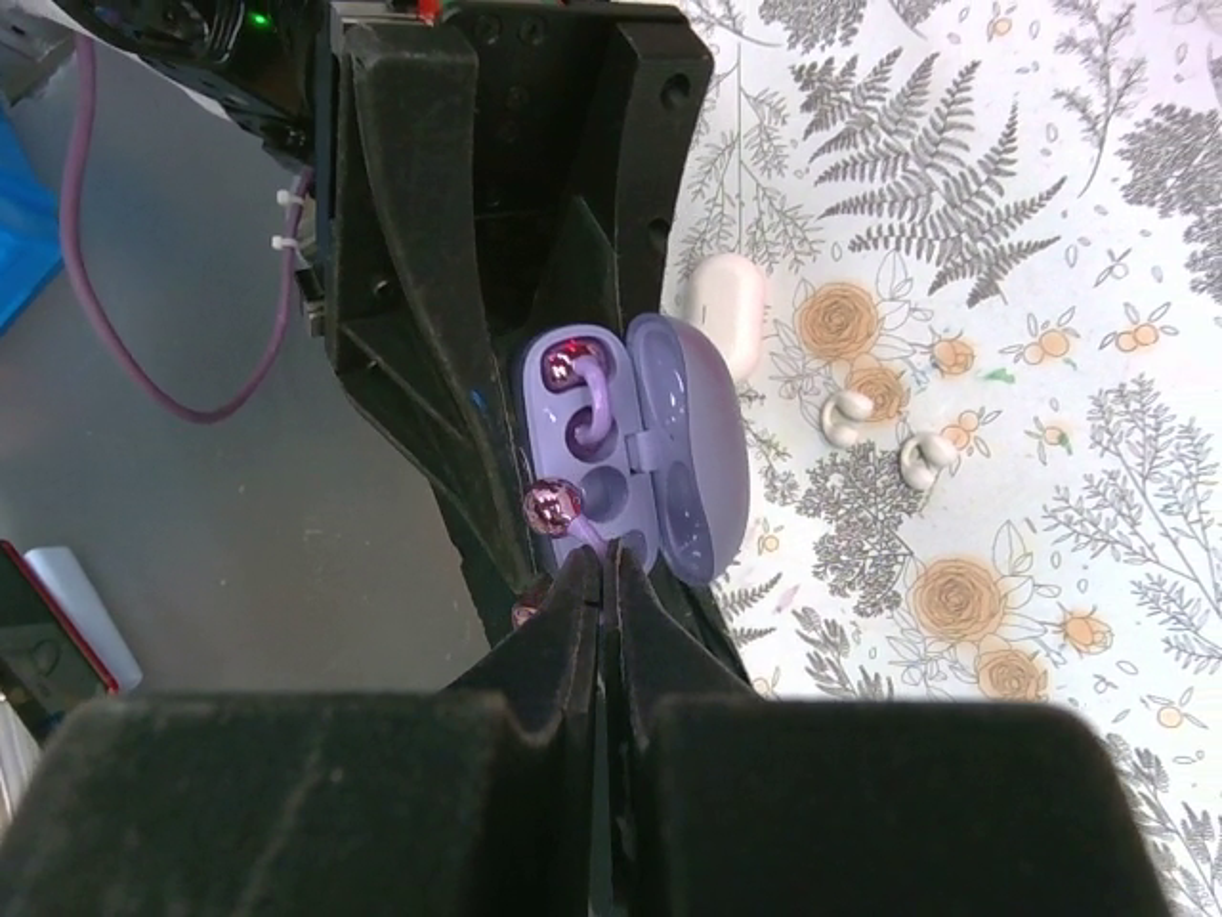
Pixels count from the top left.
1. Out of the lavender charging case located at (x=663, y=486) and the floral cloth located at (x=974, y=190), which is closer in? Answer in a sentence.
Between the lavender charging case located at (x=663, y=486) and the floral cloth located at (x=974, y=190), the one closer to the camera is the lavender charging case.
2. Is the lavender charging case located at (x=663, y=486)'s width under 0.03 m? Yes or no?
No.
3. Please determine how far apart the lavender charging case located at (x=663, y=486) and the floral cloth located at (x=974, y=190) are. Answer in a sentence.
From the lavender charging case located at (x=663, y=486) to the floral cloth located at (x=974, y=190) it is 0.286 m.
